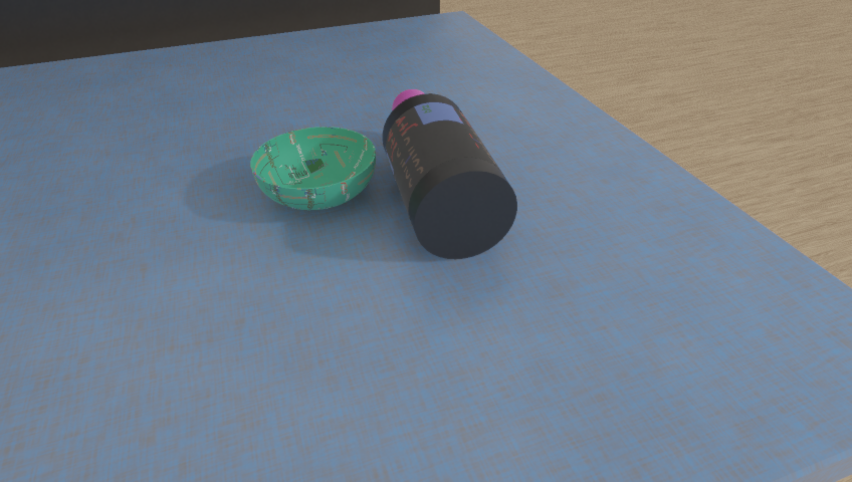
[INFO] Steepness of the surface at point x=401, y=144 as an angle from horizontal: 54°
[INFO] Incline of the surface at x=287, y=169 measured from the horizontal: 41°
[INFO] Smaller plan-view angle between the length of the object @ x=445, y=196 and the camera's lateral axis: 77°
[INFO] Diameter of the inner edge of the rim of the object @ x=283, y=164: 81 mm
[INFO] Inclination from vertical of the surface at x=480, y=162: 69°
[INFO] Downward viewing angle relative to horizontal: 39°
